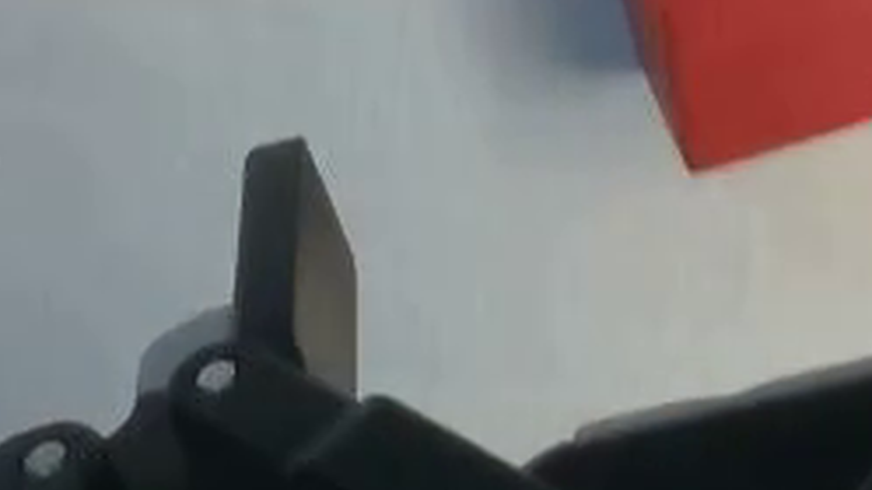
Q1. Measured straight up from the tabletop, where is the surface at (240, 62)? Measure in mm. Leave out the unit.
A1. 0

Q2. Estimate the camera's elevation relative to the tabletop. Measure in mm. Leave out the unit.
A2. 357

